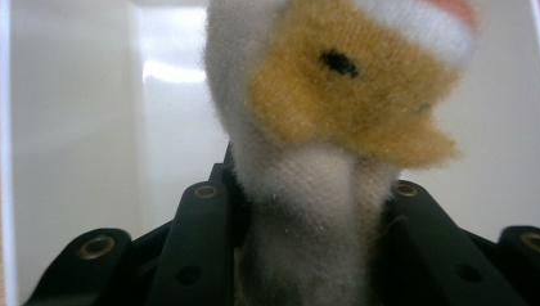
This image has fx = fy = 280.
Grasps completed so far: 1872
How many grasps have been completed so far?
1872 grasps
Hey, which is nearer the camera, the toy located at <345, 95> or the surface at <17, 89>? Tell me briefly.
That's the toy located at <345, 95>.
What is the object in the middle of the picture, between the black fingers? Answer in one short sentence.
It is a soft fabric toy that looks like a small puppet.
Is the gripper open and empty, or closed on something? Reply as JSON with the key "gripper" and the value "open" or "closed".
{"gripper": "closed"}
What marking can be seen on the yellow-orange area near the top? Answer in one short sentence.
It has a small dark spot that looks like a stitched eye.
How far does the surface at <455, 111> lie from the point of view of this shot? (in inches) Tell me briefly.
It's about 8.9 inches away.
